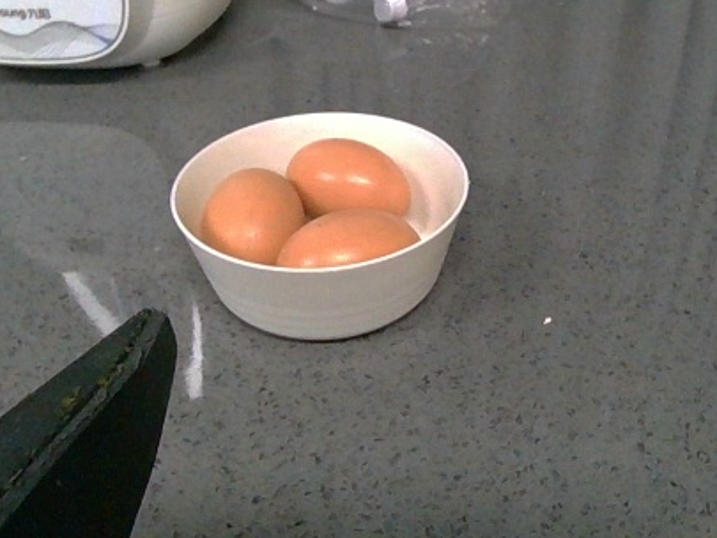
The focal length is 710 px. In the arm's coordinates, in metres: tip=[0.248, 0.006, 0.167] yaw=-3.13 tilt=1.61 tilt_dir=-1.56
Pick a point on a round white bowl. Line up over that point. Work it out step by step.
Round white bowl: at (321, 287)
Where the gripper would land: below the image
Gap right in the image ≈ -0.035 m
Gap up in the image ≈ 0.116 m
Image right, in the arm's axes = (cos(yaw), sin(yaw)) = (cos(-3.13), sin(-3.13)) = (-1.000, -0.012)
Image up, in the arm's axes = (-sin(yaw), cos(yaw)) = (0.012, -1.000)
Move = gap right × image right + gap up × image up = -0.035 × (-1.000, -0.012) + 0.116 × (0.012, -1.000) = (0.036, -0.116) m
Target = tip + move = (0.248, 0.006) + (0.036, -0.116) = (0.284, -0.110) m
Distance to move = √(0.036² + (-0.116)²) = 0.121 m
Lined up before moving (within 0.02 m)? 0.121 ≥ 0.02, so no
